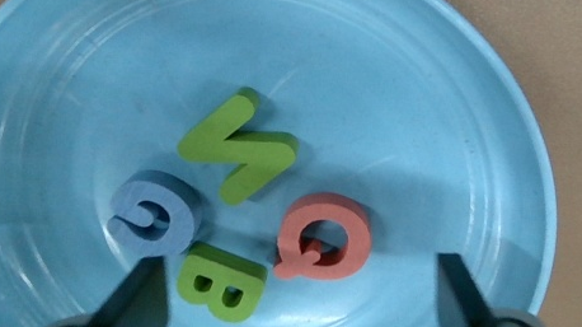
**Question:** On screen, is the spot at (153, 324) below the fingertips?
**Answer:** Yes.

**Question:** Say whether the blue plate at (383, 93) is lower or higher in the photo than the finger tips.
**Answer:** In the photo, the blue plate at (383, 93) appears higher than the finger tips.

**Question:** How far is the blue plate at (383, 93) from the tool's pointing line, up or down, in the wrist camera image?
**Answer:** Target offset 6.0 centimeters up.

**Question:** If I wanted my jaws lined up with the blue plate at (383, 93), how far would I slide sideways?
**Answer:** 2.7 centimeters right, approximately.

